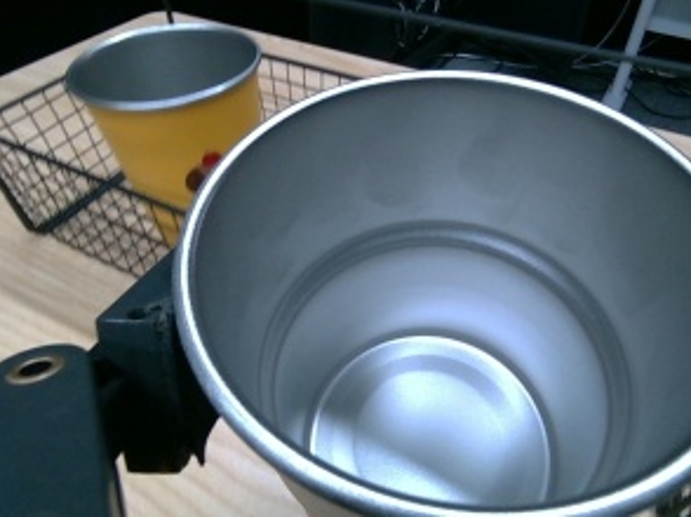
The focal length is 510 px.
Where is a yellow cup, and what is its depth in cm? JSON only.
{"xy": [163, 81], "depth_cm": 27.2}
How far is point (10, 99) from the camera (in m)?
0.428
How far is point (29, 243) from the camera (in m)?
0.305
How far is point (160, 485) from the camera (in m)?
0.208
